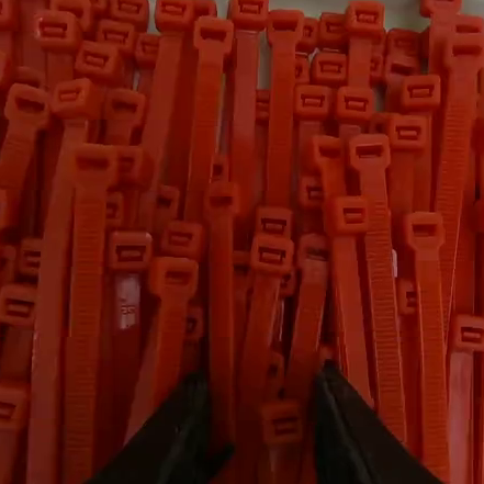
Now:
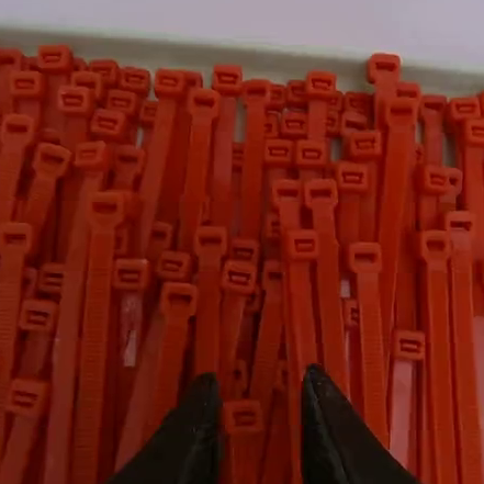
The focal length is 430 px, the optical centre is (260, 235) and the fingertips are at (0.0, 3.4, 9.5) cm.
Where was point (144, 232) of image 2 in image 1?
[147, 198]
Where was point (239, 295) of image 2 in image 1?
[272, 276]
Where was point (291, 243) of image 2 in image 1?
[336, 212]
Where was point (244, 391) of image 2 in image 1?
[280, 392]
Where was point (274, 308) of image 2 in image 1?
[314, 292]
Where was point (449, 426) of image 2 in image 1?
out of view
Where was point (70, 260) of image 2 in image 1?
[49, 232]
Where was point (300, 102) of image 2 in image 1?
[335, 41]
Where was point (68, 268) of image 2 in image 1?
[47, 242]
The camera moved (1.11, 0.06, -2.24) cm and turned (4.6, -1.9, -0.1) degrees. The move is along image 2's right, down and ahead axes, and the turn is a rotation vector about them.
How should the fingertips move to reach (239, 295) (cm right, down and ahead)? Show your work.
Match in image 1: (272, 276)
Lens distortion: small
Without the rotation = (272, 276) rotated by (-4.6, 1.9, 0.1) degrees = (286, 311)
Parallax in x = 286 − 239 = 47 px
Pixels from centre = 286 − 260 = 26 px
Depth = (focal length × move right − pixels from centre × move ahead) ÷ parallax = (430 × 1.11 − 26 × (-2.24)) ÷ 47 = (477.3 − (-58.24)) ÷ 47 = 535.54 ÷ 47 = 11.4 cm
Right of the camera = (x − centre x) × depth ÷ focal length = (239 − 260) × 11.4 ÷ 430 = -0.6 cm
Down from the camera = (y − centre y) × depth ÷ focal length = (295 − 235) × 11.4 ÷ 430 = 1.6 cm
Offset = (right, down, depth) − fingertips = (-0.6, 1.6, 11.4) − (0.0, 3.4, 9.5) = (-0.6, -1.8, 1.9) cm
Between the fingers? no
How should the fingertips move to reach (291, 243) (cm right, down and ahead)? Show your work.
Match in image 1: (336, 212)
Lens distortion: small
Without the rotation = (336, 212) rotated by (-4.6, 1.9, 0.1) degrees = (351, 247)
Parallax in x = 351 − 291 = 60 px
Pixels from centre = 351 − 260 = 91 px
Depth = (focal length × move right − pixels from centre × move ahead) ÷ parallax = (430 × 1.11 − 91 × (-2.24)) ÷ 60 = (477.3 − (-203.84)) ÷ 60 = 681.14 ÷ 60 = 11.4 cm
Right of the camera = (x − centre x) × depth ÷ focal length = (291 − 260) × 11.4 ÷ 430 = 0.8 cm
Down from the camera = (y − centre y) × depth ÷ focal length = (243 − 235) × 11.4 ÷ 430 = 0.2 cm
Offset = (right, down, depth) − fingertips = (0.8, 0.2, 11.4) − (0.0, 3.4, 9.5) = (0.8, -3.2, 1.9) cm
Between the fingers? no
